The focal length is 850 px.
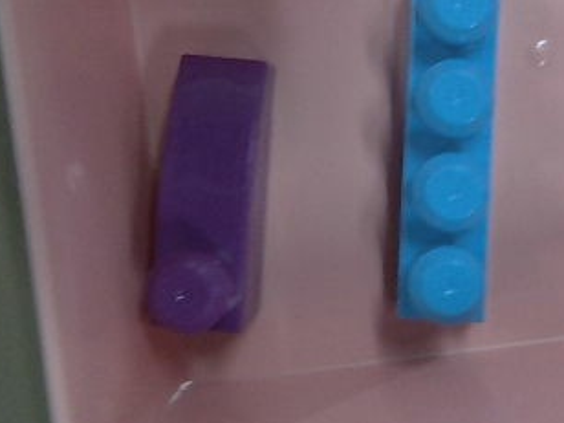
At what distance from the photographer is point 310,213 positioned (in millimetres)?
328

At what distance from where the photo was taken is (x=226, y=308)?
28.5 centimetres

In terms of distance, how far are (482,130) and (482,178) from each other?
0.79 inches

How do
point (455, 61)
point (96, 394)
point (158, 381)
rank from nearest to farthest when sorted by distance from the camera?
point (96, 394) → point (455, 61) → point (158, 381)

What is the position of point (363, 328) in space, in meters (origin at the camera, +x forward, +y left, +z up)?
(0.330, -0.031, -0.045)

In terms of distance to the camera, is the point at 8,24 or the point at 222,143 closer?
the point at 8,24

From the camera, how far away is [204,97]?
0.980 ft

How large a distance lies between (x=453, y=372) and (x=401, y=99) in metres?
0.104

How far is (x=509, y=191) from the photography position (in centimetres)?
32.0

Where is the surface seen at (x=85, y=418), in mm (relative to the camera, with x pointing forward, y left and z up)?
(245, 53, -56)

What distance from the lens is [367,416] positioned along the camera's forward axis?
0.927ft

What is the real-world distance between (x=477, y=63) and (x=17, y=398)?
0.708 feet

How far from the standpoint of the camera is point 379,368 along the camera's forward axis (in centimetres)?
32.5

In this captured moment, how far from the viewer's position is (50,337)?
235mm

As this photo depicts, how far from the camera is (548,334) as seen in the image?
0.322m

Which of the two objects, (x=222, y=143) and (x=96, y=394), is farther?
(x=222, y=143)

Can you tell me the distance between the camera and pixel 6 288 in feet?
1.128

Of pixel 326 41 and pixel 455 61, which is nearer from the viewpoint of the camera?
pixel 455 61

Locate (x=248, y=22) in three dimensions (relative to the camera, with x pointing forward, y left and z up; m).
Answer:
(0.324, 0.013, 0.072)

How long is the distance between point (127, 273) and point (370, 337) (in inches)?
3.82

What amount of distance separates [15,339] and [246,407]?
3.90 inches

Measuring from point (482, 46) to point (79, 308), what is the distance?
0.159 meters

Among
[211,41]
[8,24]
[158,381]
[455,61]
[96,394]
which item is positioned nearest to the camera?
[8,24]
